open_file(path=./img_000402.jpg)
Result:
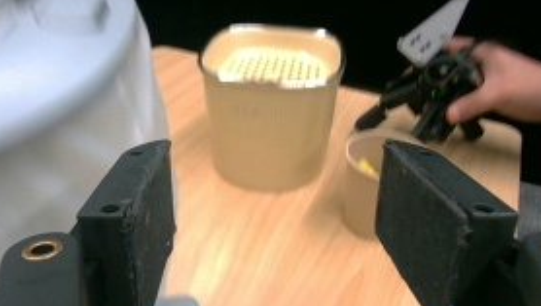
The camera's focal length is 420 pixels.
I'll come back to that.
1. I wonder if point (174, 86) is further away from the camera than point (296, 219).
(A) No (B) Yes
B
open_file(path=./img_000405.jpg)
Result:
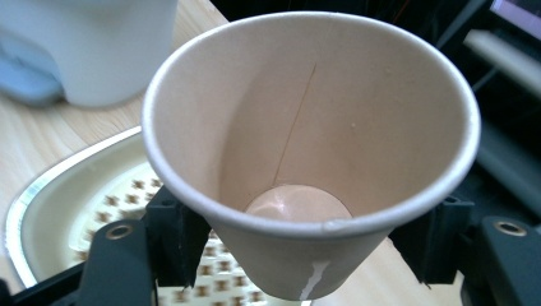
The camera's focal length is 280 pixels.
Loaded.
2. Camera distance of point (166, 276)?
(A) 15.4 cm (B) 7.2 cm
B
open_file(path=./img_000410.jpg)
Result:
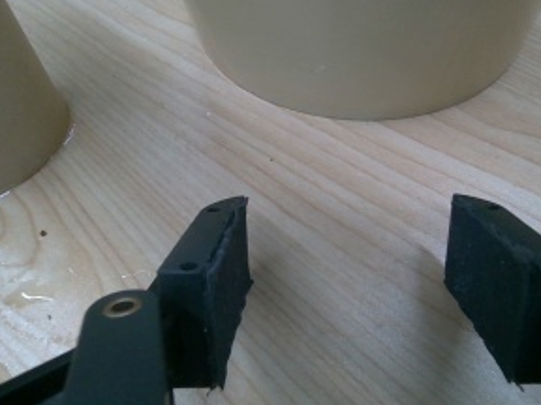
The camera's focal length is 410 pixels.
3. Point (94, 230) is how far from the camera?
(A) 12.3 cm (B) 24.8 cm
A
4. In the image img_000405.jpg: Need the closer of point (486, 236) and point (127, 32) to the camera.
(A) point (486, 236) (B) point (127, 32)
A
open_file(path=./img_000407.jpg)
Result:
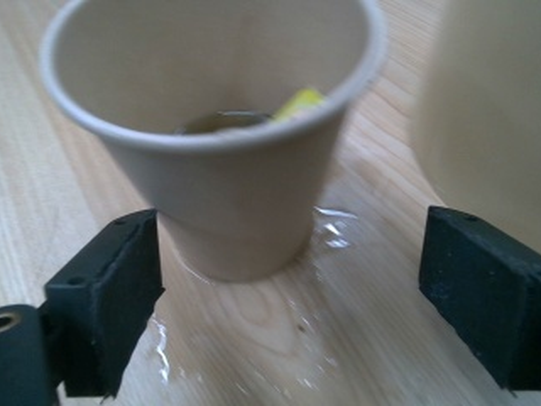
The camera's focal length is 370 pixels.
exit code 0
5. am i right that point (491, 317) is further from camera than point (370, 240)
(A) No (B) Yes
A
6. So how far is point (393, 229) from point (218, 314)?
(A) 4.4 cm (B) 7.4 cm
B
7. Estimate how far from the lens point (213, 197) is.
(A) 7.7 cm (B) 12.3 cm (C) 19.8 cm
A
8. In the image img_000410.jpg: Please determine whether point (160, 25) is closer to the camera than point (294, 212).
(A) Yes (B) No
B
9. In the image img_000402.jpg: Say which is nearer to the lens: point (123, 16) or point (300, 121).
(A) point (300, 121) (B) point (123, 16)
B
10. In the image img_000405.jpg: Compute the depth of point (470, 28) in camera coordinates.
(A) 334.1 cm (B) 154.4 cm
B
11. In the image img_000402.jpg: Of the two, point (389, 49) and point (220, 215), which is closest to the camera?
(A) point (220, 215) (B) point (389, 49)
A
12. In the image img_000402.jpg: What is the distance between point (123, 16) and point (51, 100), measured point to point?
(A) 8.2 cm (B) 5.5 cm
B
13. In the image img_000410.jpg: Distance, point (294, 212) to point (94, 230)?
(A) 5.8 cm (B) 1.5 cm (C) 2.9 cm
A
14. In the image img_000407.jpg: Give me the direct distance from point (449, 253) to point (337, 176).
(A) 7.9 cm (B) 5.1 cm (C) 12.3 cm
A
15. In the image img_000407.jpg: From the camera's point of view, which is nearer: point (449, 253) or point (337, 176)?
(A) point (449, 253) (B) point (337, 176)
A
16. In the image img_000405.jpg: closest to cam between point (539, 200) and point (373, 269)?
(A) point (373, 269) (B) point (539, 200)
A
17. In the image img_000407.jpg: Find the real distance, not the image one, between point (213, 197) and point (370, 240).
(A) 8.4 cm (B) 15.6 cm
A
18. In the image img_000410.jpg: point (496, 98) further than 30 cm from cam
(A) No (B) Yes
A
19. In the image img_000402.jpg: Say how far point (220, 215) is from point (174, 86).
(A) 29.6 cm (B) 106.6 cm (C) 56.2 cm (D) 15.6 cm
A
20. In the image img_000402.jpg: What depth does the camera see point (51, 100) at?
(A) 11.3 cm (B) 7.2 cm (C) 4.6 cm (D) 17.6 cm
A
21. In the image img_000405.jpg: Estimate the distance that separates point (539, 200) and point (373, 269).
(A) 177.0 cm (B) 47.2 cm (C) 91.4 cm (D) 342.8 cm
A
